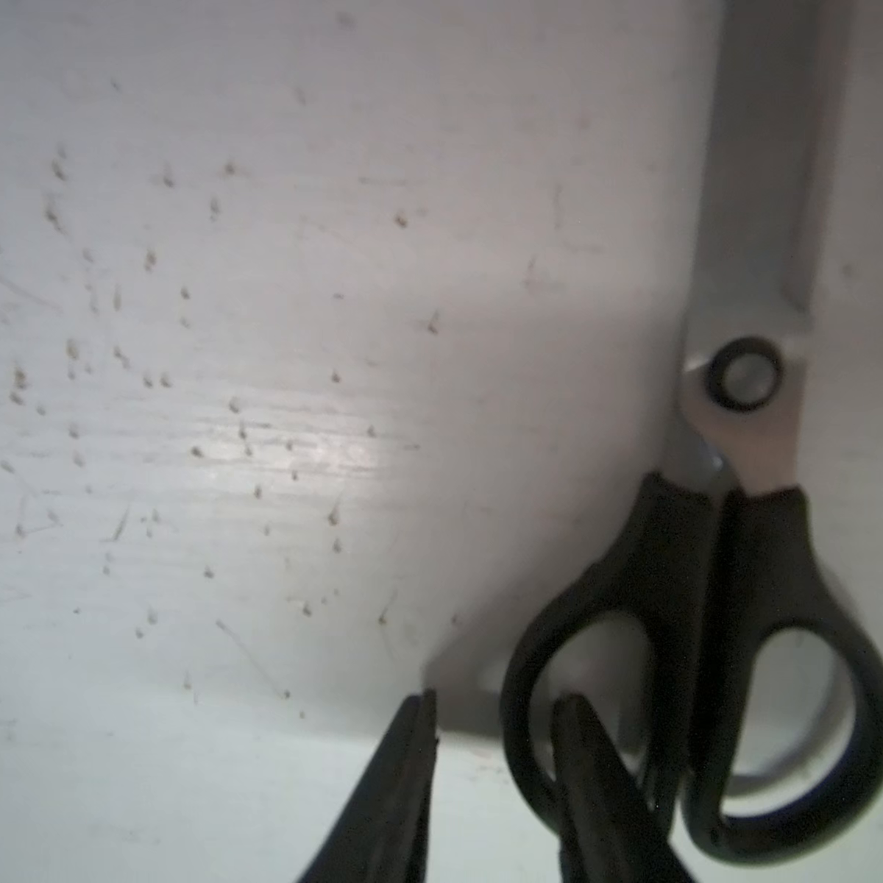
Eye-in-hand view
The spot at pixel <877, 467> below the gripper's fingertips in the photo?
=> No.
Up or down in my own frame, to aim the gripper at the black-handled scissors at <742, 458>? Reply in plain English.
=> Shift up.
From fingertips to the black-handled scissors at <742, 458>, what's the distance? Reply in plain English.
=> Close to 0.065 m.
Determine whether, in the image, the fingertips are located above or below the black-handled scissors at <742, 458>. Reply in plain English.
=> The fingertips appear below the black-handled scissors at <742, 458> in the image.
